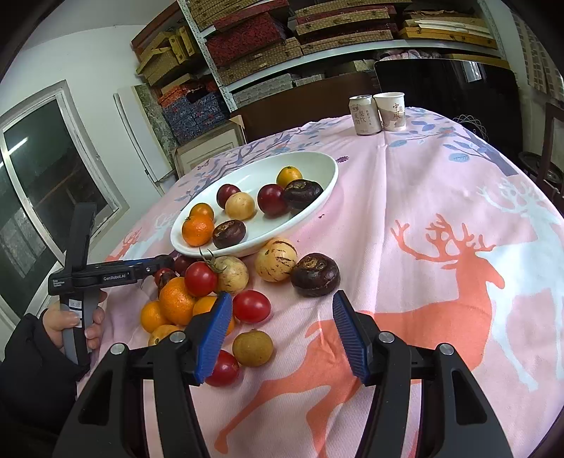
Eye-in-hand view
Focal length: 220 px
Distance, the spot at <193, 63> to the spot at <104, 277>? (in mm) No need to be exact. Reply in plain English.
Approximately 1755 mm.

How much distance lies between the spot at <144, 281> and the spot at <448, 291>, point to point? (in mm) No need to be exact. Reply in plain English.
Roughly 382 mm.

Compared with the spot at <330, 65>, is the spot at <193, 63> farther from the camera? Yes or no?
yes

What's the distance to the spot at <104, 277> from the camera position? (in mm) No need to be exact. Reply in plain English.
About 174 mm.

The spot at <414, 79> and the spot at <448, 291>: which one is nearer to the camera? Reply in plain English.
Should be the spot at <448, 291>.

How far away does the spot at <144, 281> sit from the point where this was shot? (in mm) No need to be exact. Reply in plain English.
Close to 292 mm.

